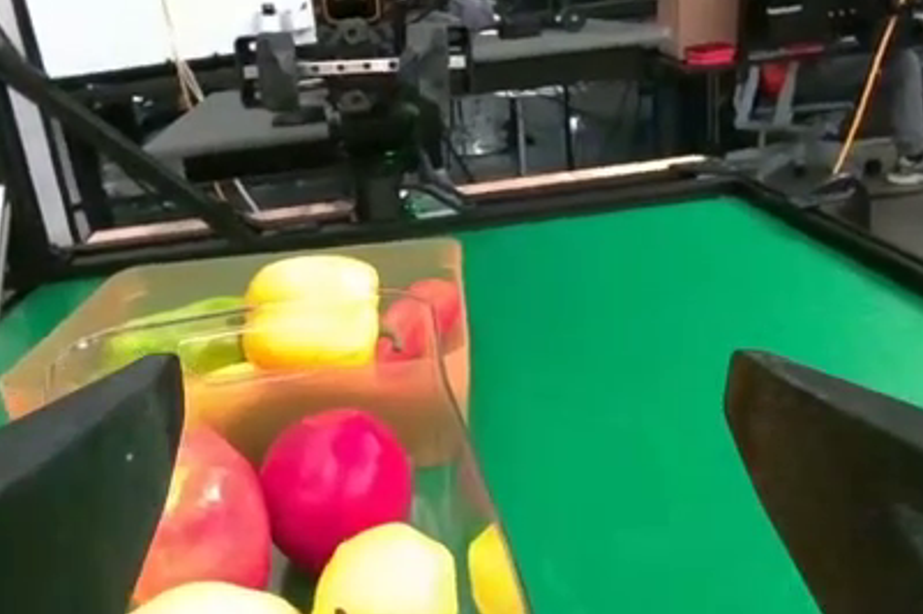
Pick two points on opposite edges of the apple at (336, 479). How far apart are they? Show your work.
Actual span ≈ 6.3 cm
Edges: (271, 519), (398, 443)
Apparent span = √((398 − 271)² + (519 − 443)²) = 148 px
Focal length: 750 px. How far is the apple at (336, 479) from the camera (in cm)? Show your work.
Depth = focal length × actual span / apparent span = 750 × 6.3 / 148 = 31.9 cm
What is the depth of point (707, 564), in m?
0.313
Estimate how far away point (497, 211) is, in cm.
78.8
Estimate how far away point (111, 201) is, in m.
3.494
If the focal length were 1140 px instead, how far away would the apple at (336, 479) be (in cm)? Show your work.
Depth = focal length × actual span / apparent span = 1140 × 6.3 / 148 = 48.5 cm
